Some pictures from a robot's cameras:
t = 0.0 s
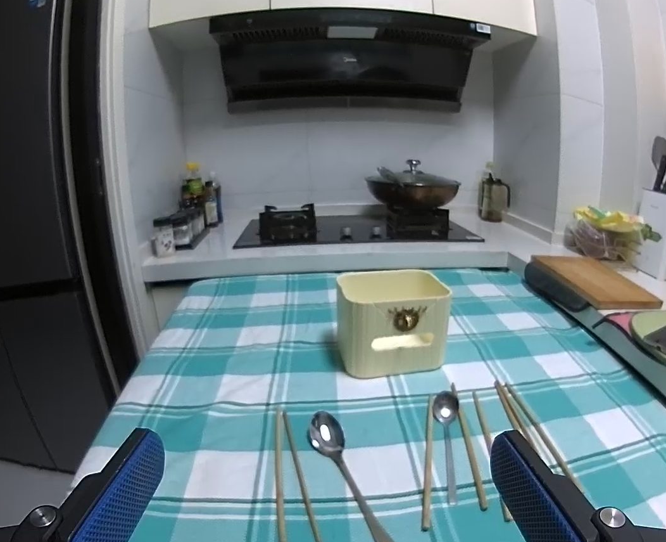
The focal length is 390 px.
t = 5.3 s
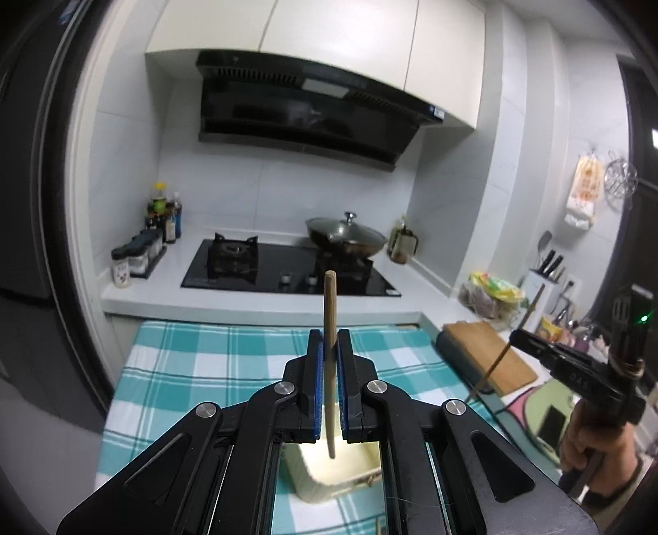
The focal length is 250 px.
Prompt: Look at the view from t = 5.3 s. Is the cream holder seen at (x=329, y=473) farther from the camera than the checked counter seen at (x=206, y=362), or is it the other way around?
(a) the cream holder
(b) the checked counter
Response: b

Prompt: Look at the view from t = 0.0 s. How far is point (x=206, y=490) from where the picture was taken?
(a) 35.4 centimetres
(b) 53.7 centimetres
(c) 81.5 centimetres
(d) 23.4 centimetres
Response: a

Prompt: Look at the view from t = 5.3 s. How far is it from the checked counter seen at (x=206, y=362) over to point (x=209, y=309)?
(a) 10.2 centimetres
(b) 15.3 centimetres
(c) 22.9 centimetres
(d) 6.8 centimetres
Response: b

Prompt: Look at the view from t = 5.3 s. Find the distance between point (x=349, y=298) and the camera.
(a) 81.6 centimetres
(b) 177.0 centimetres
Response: a

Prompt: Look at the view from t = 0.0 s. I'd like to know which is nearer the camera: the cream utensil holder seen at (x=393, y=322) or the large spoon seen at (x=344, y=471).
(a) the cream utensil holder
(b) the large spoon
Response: b

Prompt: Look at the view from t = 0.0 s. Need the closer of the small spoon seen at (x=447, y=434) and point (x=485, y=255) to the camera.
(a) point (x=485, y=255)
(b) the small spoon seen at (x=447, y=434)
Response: b

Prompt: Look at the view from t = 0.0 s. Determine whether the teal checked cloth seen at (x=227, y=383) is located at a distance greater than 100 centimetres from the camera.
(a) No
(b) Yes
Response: a

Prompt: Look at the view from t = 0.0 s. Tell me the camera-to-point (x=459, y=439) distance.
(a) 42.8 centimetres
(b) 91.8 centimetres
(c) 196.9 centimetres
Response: a

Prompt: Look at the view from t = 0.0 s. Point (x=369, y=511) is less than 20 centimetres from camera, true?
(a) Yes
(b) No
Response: b

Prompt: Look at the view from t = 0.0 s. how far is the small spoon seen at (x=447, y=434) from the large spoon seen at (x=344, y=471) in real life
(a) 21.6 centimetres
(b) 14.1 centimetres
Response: b

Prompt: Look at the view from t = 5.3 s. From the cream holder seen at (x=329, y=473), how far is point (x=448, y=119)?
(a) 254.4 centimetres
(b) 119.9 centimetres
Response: b

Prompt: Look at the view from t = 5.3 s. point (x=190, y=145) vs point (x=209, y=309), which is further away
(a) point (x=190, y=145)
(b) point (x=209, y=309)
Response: a

